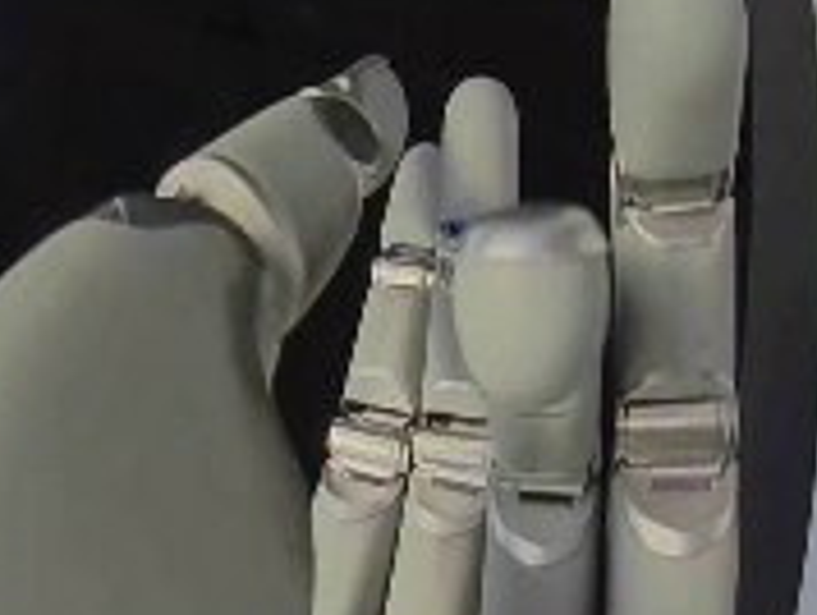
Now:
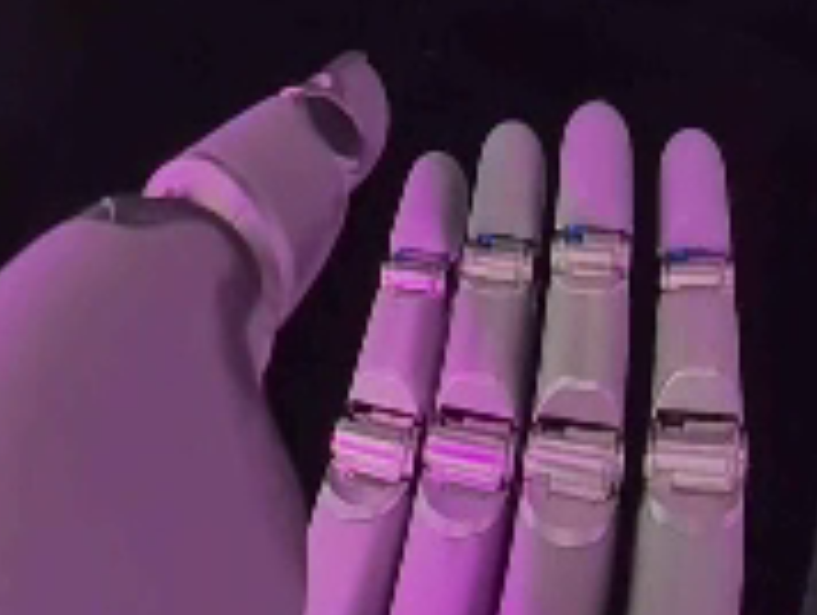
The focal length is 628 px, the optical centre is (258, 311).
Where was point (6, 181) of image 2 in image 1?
out of view
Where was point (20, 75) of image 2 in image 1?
out of view
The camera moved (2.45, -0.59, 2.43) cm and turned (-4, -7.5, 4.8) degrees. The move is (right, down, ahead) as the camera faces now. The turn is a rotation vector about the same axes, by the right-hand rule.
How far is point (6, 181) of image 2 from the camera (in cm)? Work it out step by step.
Same point in image 1: out of view, so can't triangulate
Estimated depth ~ 74.4 cm
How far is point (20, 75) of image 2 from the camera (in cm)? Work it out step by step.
Same point in image 1: out of view, so can't triangulate
Estimated depth ~ 77.9 cm
